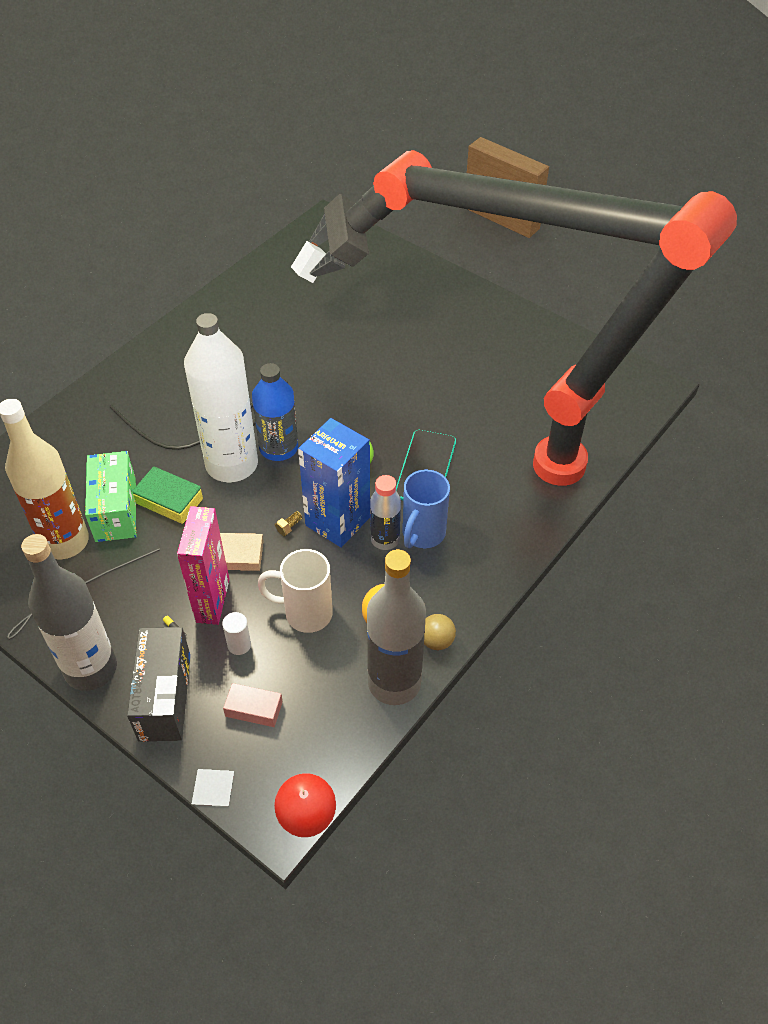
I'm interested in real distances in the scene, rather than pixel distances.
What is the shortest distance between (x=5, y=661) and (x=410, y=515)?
1.26 metres

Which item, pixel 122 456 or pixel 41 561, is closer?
pixel 41 561

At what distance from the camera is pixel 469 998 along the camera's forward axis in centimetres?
189.9

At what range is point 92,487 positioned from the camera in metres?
1.58

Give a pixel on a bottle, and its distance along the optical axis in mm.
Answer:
(221, 403), 1531 mm

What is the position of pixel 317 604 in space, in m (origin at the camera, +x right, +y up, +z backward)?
(-0.094, -0.131, -1.450)

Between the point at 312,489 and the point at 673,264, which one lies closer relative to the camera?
the point at 673,264

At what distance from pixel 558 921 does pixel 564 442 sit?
979mm

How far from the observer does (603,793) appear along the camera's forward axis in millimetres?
2143

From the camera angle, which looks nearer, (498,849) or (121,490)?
(121,490)

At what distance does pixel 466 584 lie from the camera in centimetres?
155.6

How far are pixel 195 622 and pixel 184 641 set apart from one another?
0.08 m

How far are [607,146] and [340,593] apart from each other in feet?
8.62

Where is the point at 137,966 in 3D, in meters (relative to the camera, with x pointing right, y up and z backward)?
(-0.466, -0.859, -1.930)

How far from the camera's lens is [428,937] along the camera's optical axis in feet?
6.45

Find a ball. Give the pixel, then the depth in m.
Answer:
[439, 632], 1.448 m

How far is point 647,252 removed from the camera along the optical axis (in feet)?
10.61

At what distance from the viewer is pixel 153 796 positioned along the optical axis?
7.002 ft

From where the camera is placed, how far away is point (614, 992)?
6.255 ft
